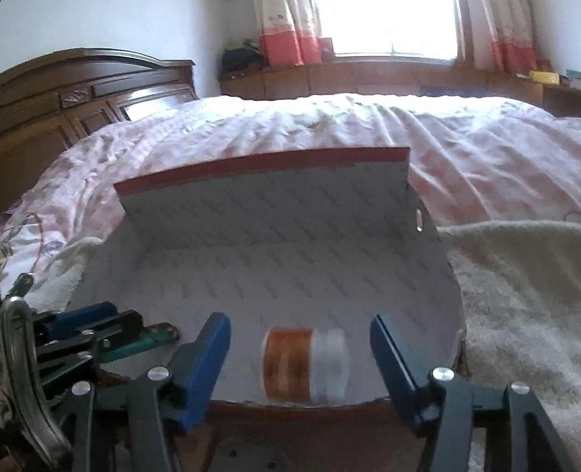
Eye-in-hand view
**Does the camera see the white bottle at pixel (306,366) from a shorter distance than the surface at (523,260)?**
yes

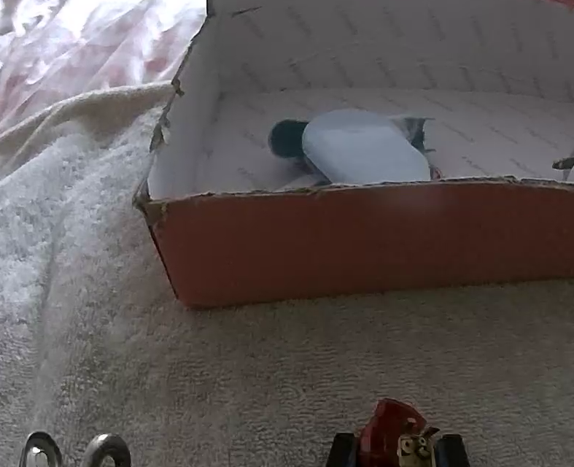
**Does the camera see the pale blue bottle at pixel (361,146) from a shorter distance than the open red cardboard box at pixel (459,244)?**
no

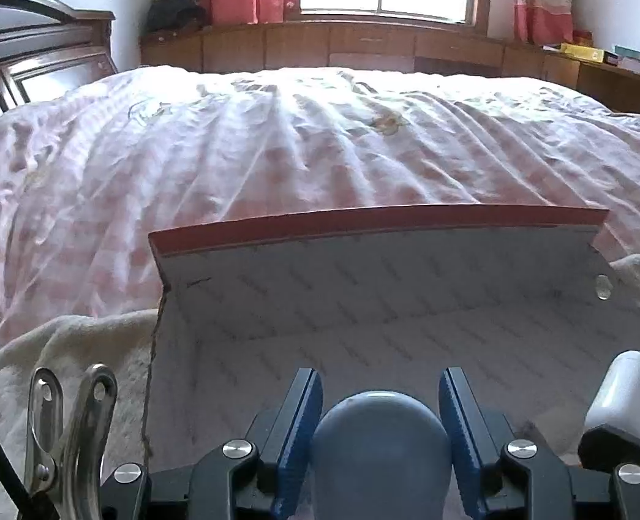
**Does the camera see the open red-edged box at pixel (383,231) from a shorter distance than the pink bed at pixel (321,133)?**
yes

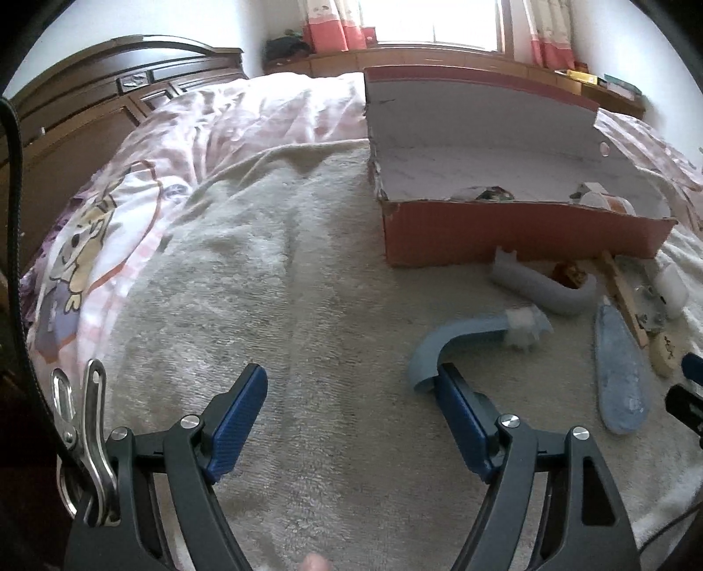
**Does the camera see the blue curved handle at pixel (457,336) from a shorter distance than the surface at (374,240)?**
yes

